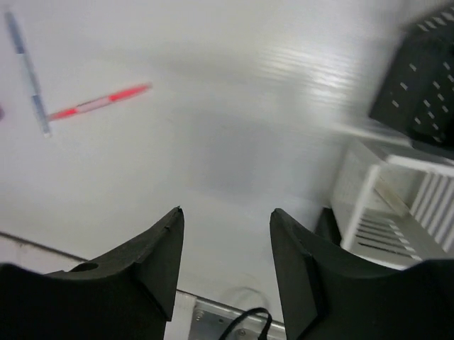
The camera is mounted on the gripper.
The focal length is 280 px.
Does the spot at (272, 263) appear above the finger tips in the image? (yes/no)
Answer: no
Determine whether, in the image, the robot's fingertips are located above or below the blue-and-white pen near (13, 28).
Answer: below
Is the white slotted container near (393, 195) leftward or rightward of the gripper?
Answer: right
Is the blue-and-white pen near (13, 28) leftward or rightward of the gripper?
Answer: left
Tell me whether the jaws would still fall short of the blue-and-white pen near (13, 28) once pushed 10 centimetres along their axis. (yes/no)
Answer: yes
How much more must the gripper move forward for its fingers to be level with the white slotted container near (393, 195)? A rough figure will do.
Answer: 3 inches
